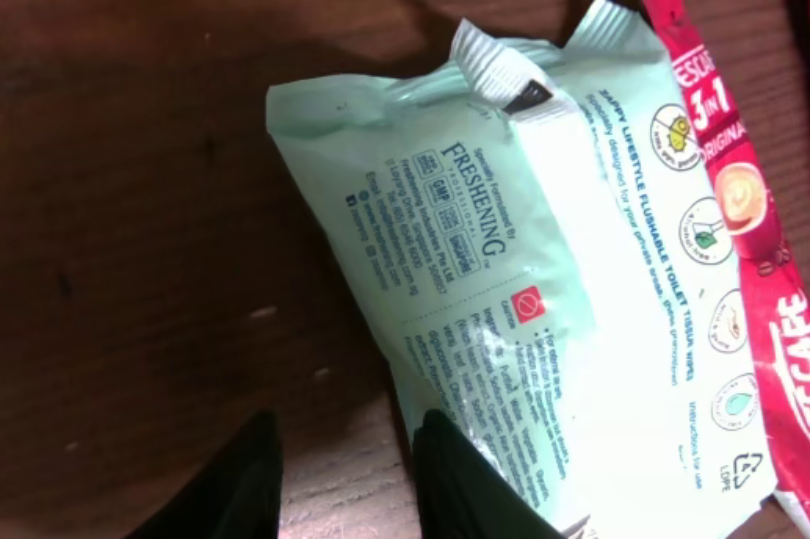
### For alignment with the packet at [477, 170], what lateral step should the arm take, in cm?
Best guess: 2.4 cm to the right.

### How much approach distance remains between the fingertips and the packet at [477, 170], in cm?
Estimated 1.5 cm.

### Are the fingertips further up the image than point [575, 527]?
Yes.

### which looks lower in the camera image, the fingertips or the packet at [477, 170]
In the camera image, the fingertips appear lower than the packet at [477, 170].

